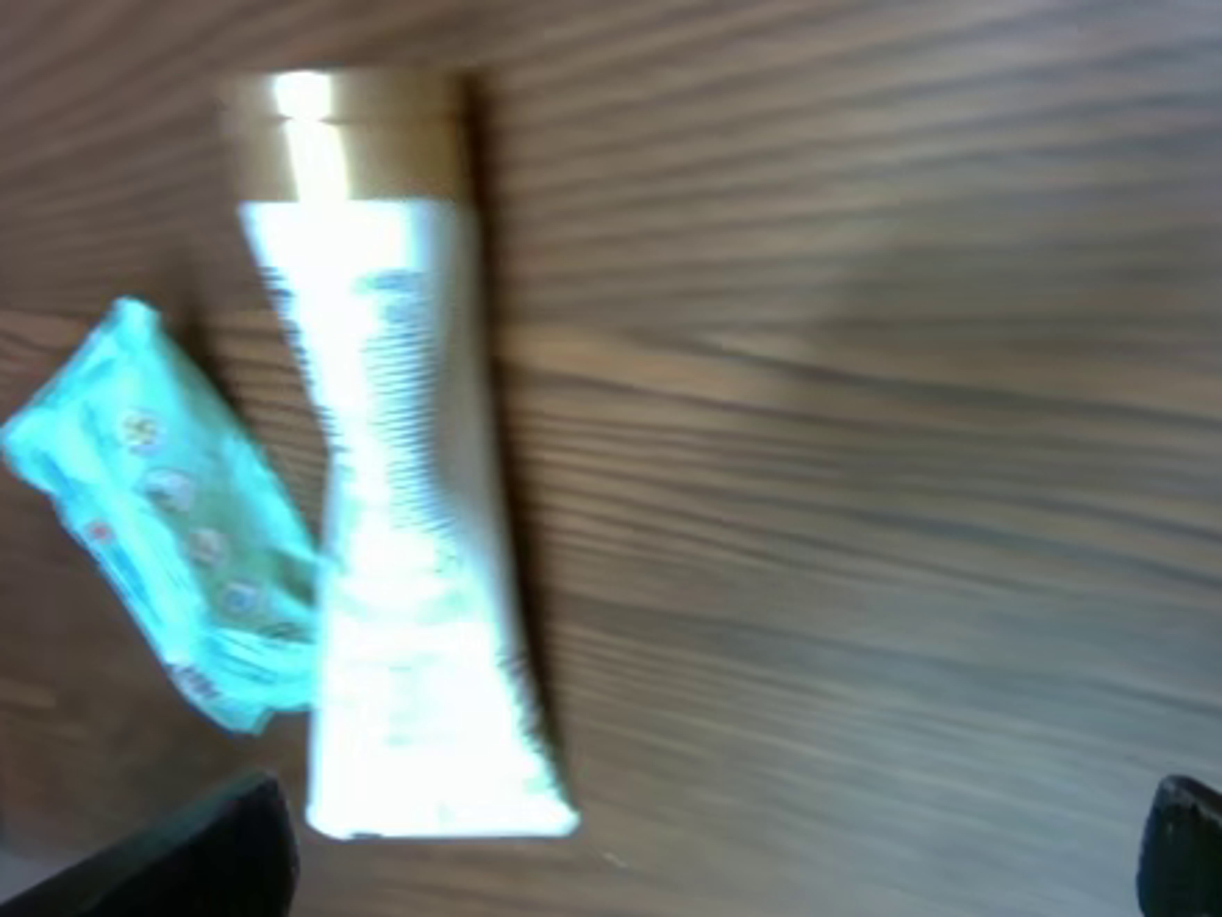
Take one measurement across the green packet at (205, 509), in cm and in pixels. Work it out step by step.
Actual size: about 5.7 cm
Endpoints: (113, 579), (266, 463)
Size in pixels = sqrt((266 - 113)^2 + (579 - 463)^2) = 192 px
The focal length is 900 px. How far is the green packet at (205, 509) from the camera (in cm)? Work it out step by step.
Depth = focal length * actual size / size in pixels = 900 * 5.7 / 192 = 26.7 cm
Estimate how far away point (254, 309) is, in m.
0.262
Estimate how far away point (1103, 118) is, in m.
0.163
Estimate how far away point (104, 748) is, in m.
0.376
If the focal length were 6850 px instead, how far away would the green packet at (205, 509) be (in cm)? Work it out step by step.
Depth = focal length * actual size / size in pixels = 6850 * 5.7 / 192 = 203.4 cm
